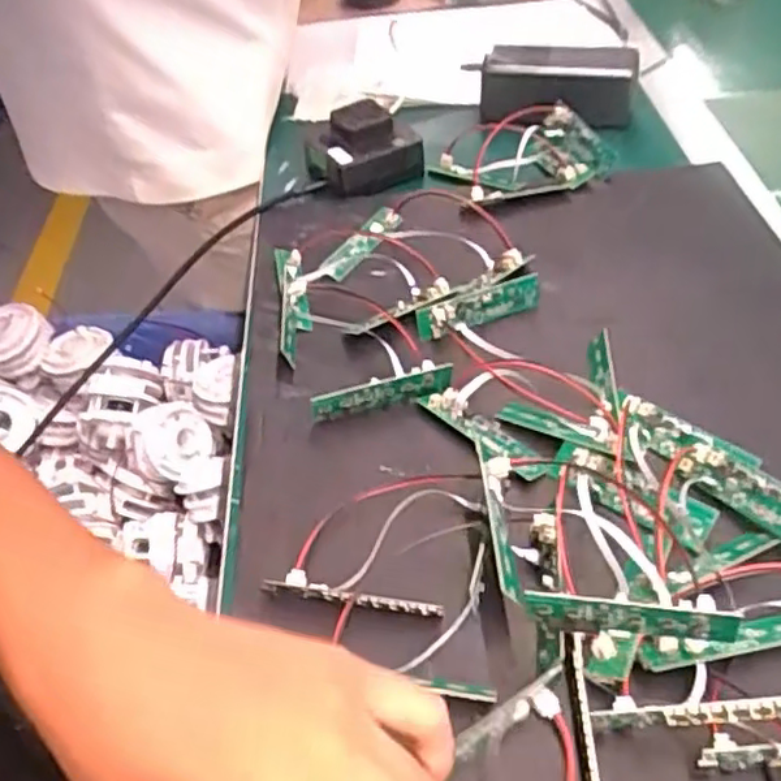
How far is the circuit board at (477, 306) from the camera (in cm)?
48.6
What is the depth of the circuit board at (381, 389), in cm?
44.7
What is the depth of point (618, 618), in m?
0.316
